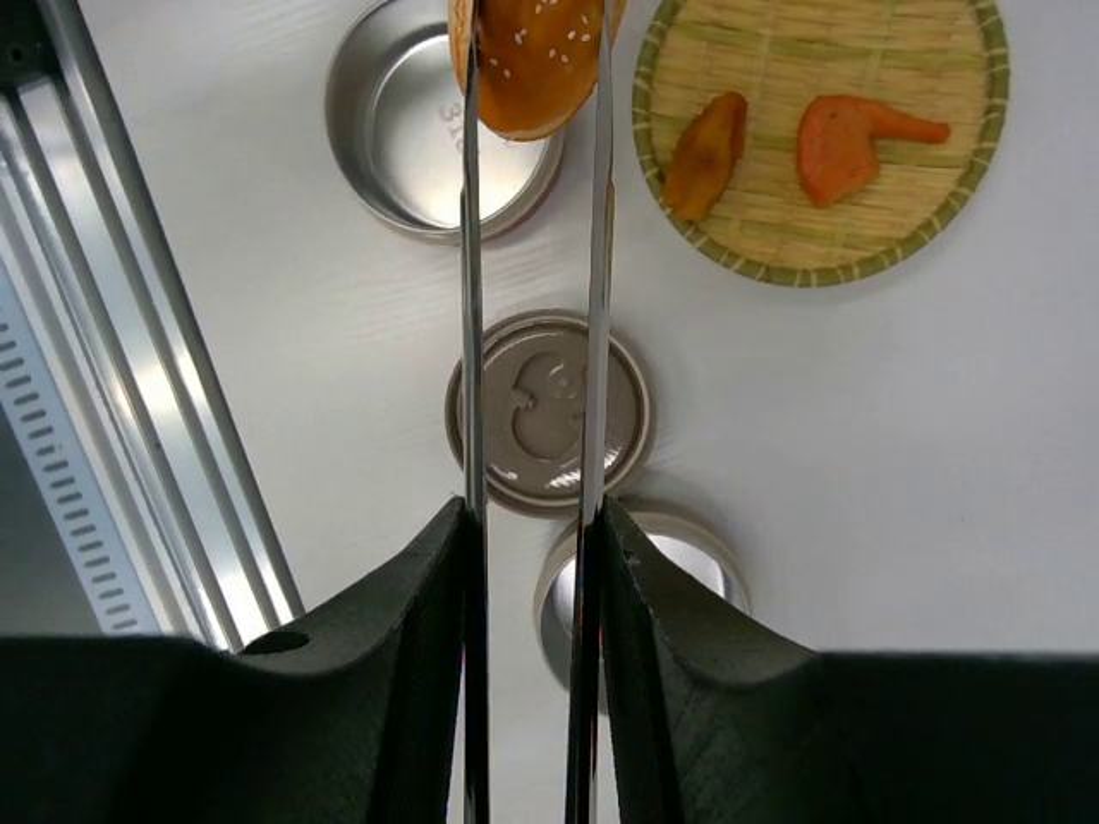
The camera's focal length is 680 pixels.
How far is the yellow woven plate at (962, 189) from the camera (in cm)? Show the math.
Physical size ≈ 17.4 cm
Opposite edges: (636, 143), (996, 143)
Size in the image = 996 − 636 = 360 px
Depth = focal length × physical size / size in the image = 680 × 17.4 / 360 = 32.9 cm
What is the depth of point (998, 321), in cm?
35.6
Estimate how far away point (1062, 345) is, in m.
0.35
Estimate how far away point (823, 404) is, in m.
0.37
